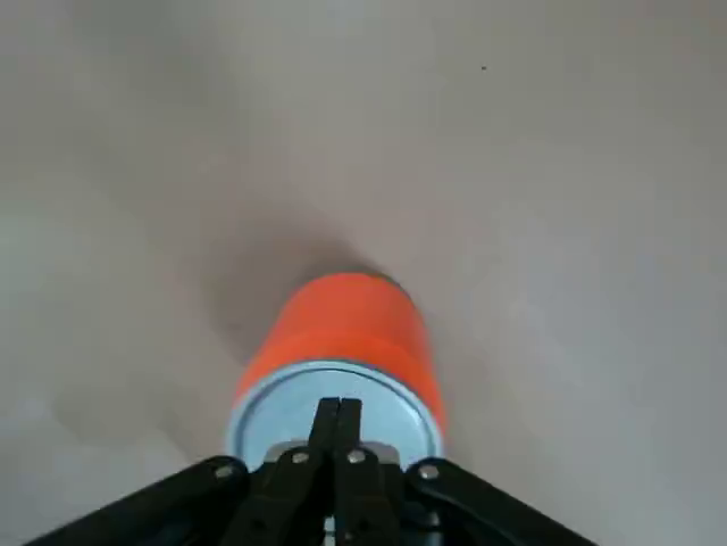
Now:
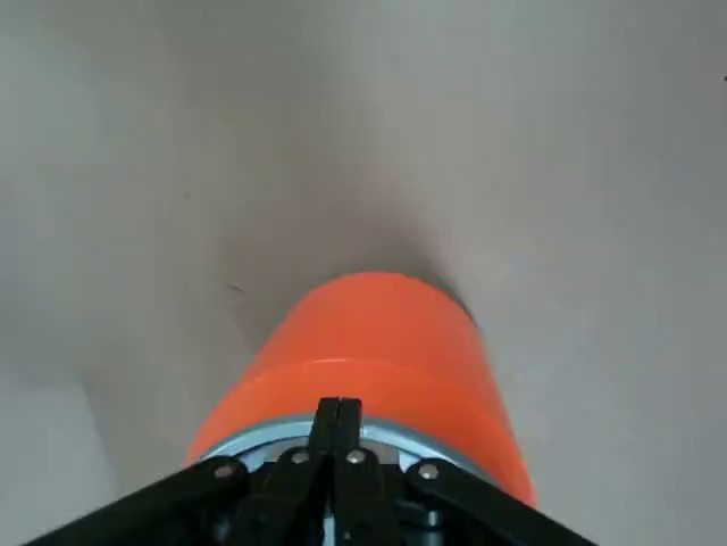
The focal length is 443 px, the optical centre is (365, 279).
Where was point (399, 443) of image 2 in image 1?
[313, 364]
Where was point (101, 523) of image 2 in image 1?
on the gripper
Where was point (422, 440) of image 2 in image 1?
[324, 359]
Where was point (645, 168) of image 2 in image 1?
[461, 143]
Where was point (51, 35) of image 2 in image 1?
[51, 201]
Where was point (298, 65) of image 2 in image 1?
[212, 162]
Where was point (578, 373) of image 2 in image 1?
[479, 293]
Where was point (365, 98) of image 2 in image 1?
[263, 166]
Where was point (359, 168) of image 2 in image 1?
[277, 212]
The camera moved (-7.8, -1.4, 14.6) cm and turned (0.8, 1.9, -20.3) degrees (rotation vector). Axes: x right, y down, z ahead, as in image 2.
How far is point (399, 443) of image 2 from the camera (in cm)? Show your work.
In image 1: (313, 364)
Lens distortion: small
Without the rotation = (313, 364) rotated by (-0.8, -1.9, 20.3) degrees = (271, 345)
Shift in x = 271 - 399 = -128 px
Pixels from centre = 271 - 365 = -94 px
Depth = (focal length * move right - pixels from centre * move ahead) / shift = (443 * (-7.8) - (-94) * 14.6) / (-128) = (-3455.4 - (-1372.4)) / (-128) = -2083 / (-128) = 16.3 cm
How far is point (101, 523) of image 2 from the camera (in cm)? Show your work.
In image 1: it moves with the camera, so can't triangulate
Depth: about 8.5 cm
